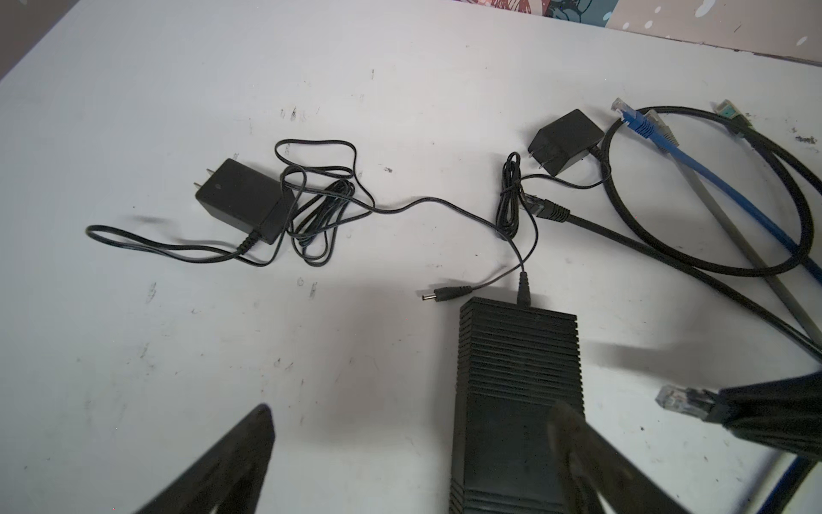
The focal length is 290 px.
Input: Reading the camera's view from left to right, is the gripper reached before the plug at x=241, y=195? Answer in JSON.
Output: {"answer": "no"}
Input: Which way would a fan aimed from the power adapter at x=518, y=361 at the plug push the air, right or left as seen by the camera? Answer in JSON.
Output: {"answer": "left"}
